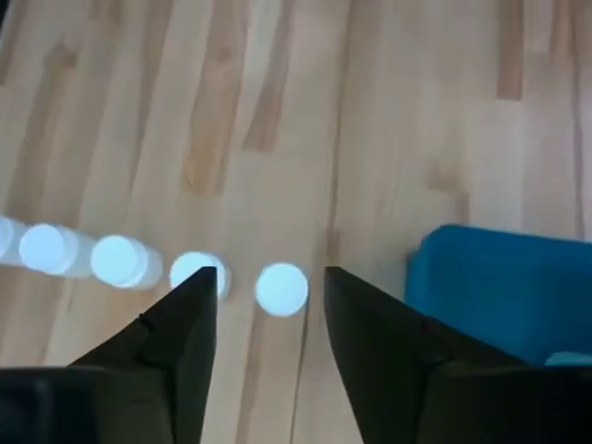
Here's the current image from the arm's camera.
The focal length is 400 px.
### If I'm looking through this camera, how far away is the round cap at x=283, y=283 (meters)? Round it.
Seen from the camera, the round cap at x=283, y=283 lies at a depth of 0.29 meters.

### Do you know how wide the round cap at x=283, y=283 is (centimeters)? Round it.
From the image, the width of the round cap at x=283, y=283 is estimated at 4 centimeters.

